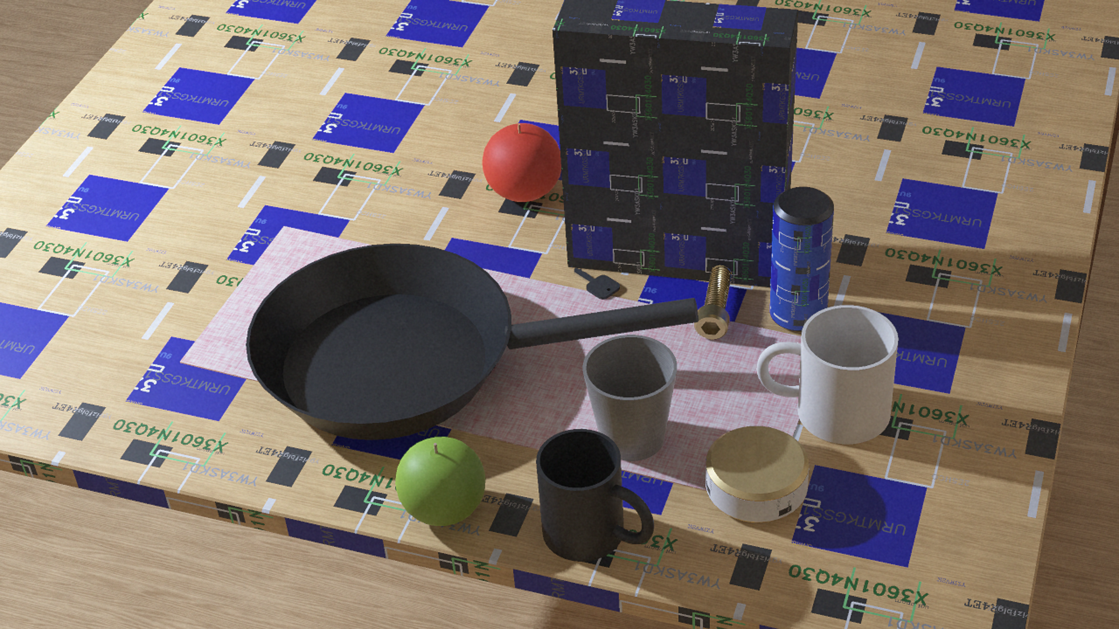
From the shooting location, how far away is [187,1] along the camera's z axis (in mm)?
2123

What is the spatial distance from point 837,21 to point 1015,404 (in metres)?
0.626

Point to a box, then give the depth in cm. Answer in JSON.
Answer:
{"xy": [674, 134], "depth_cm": 158.8}

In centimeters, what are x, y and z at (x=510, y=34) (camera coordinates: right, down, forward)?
(-5.5, -32.0, 203.2)

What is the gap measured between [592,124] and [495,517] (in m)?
0.369

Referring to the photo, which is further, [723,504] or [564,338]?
[564,338]

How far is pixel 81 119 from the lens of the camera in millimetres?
1952

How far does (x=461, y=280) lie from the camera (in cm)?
167.1

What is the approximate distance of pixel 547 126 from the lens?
1896 millimetres

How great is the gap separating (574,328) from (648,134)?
186mm

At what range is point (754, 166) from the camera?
1.592 metres

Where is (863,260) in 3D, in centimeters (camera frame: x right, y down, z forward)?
(29.2, -5.2, 170.6)

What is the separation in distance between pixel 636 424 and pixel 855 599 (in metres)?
0.230

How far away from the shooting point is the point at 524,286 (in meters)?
1.703

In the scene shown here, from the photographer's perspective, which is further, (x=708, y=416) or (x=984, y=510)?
(x=708, y=416)

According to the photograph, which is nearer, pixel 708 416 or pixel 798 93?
pixel 708 416

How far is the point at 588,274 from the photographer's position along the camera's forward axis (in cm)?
170.6

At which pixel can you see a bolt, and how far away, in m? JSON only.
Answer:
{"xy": [715, 305], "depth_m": 1.622}

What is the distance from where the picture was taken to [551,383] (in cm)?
160.1
